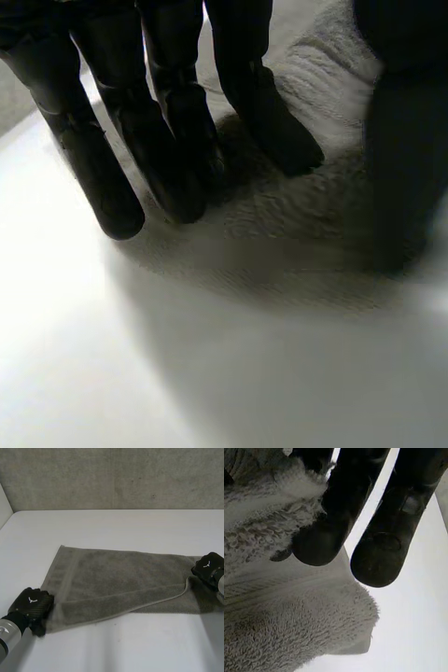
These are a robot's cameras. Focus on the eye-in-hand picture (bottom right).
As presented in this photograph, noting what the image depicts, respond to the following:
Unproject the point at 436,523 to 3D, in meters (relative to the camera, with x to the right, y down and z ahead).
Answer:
(0.162, -0.059, 0.586)

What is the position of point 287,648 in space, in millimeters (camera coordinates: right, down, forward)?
(-25, 45, 164)

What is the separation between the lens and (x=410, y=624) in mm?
377

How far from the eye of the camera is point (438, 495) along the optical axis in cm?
63.3

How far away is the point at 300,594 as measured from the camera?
0.685 feet

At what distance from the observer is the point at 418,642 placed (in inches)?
15.12

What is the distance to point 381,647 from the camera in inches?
12.23

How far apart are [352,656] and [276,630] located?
0.115m

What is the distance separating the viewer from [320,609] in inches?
8.06

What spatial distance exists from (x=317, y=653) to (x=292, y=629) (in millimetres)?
21

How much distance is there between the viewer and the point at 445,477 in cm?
62.4

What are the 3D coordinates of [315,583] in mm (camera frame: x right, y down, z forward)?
(-15, 16, 228)

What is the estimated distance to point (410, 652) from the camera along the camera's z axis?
358 millimetres

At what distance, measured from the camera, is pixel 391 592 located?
14.12 inches
